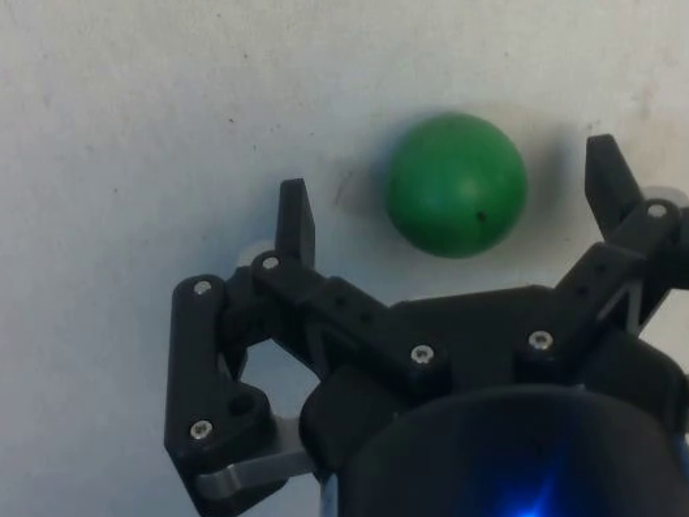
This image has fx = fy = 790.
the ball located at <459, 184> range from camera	21.9 centimetres
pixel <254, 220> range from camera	27.0 centimetres
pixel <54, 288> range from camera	28.6 centimetres
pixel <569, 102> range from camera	24.6 centimetres
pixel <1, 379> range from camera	31.2 centimetres
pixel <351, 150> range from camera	25.5 centimetres
